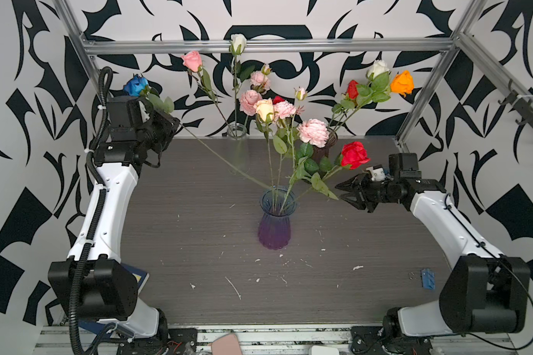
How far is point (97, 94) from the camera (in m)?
1.081
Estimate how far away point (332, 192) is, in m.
0.698
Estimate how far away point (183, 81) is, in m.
1.087
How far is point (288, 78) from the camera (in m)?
1.074
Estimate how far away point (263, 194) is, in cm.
80.6
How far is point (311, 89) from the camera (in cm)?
112.5
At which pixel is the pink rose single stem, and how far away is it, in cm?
(203, 78), 88.6 cm
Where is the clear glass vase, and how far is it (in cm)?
(238, 146), 104.7 cm
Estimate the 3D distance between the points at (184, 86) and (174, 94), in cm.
5.9
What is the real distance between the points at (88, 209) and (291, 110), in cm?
49.8
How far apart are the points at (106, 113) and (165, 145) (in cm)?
17.2
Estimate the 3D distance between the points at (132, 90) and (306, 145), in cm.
47.2
